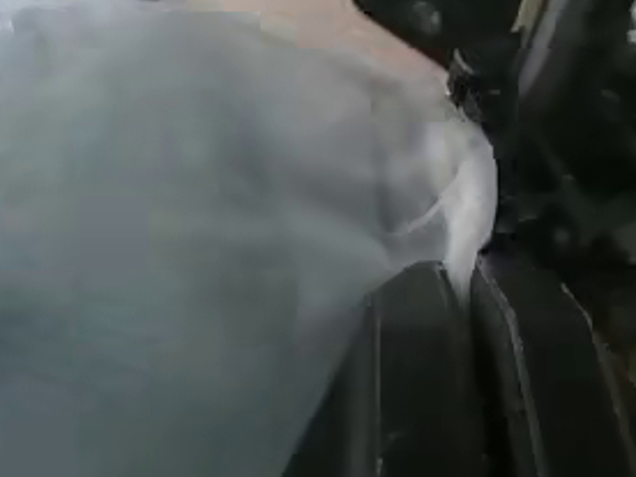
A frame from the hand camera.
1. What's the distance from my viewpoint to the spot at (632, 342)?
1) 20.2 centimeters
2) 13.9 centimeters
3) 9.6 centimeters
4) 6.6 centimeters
2
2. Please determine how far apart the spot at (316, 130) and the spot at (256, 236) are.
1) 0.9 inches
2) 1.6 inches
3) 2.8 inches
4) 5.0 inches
1
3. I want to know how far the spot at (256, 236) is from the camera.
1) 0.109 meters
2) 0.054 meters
1
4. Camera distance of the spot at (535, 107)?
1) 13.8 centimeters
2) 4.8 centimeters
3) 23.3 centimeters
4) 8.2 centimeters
1
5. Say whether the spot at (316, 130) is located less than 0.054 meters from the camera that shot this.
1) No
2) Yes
1
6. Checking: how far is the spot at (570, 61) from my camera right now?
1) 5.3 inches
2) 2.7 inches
1
